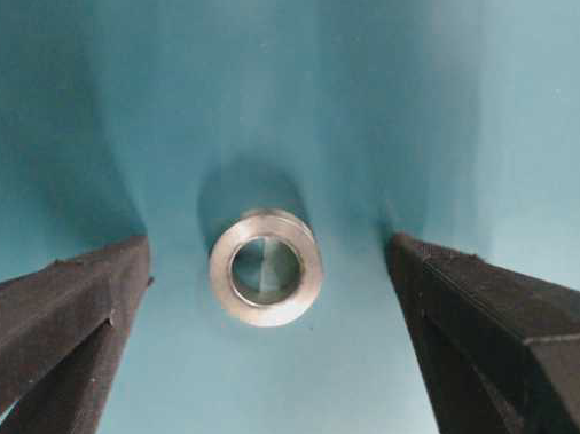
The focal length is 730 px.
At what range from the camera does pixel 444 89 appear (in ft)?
0.518

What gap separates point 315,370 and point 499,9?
0.089 m

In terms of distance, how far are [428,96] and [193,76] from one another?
5.1cm

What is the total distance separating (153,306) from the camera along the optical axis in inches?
6.43

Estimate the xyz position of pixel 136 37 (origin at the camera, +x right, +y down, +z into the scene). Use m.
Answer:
(-0.032, -0.038, 0.154)

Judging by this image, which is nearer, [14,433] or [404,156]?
[14,433]

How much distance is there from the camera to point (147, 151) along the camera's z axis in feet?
0.517

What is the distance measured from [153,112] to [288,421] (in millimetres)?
76

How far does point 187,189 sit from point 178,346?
0.117 ft

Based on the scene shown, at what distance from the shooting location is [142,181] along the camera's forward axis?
159mm

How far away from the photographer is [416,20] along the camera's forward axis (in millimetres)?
156

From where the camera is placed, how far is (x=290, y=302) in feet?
0.501

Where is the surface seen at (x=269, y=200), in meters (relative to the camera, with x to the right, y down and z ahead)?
(-0.004, -0.004, 0.159)

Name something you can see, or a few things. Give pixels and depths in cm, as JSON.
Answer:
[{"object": "washer", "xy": [266, 267], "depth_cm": 16.0}]

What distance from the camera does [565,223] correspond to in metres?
0.163

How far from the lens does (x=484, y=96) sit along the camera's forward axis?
15.8cm

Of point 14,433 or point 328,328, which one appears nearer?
point 14,433
